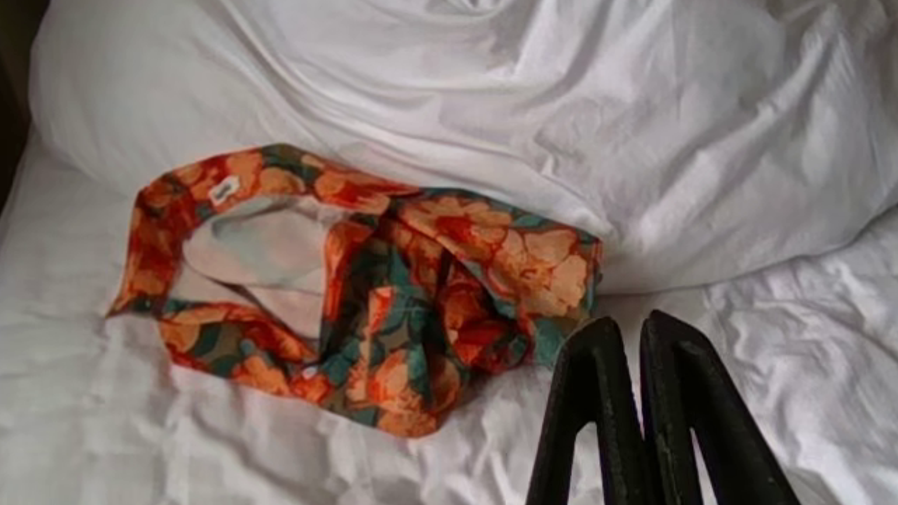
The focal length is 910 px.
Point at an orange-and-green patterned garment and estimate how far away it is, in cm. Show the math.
Location: (460, 274)
Opposite edges: (316, 404), (387, 181)
Apparent size = sqrt((387 - 316)^2 + (404 - 181)^2) = 234 px
Physical size: about 20.8 cm
Distance = focal length * physical size / apparent size = 910 * 20.8 / 234 = 80.9 cm
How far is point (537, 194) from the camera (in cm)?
80.7
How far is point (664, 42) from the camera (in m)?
0.780
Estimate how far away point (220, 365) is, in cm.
78.4
